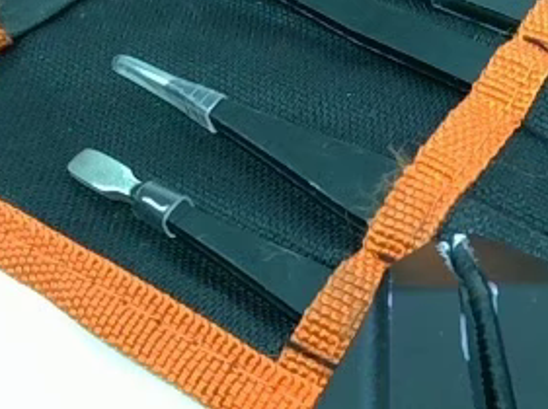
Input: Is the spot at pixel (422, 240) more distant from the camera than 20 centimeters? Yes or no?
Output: No
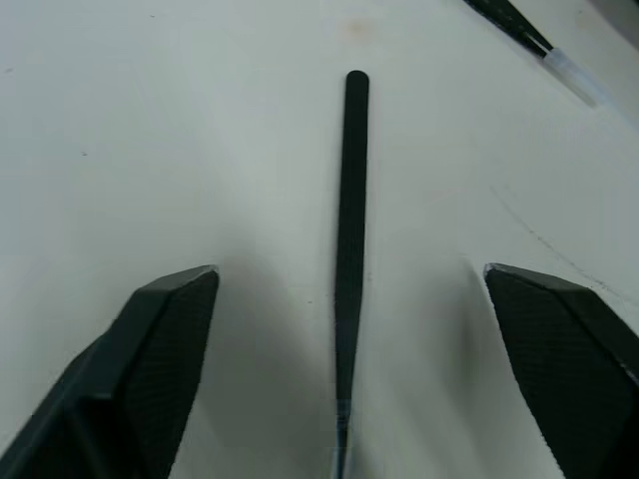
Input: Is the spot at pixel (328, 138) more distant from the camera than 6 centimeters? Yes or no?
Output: Yes
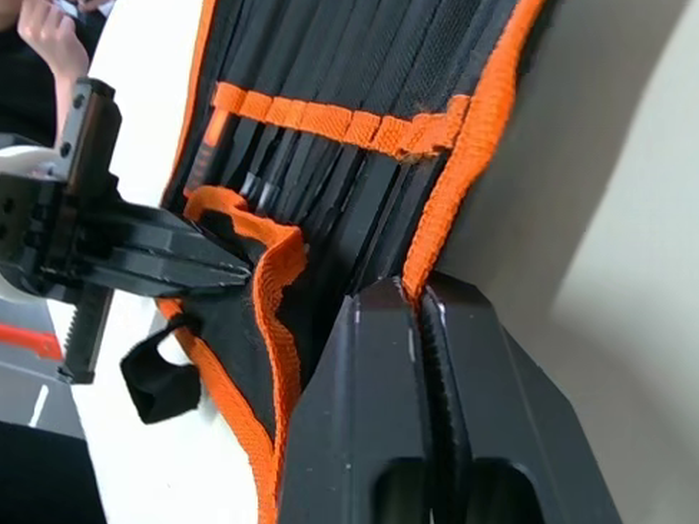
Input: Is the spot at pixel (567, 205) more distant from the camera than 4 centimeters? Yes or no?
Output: Yes
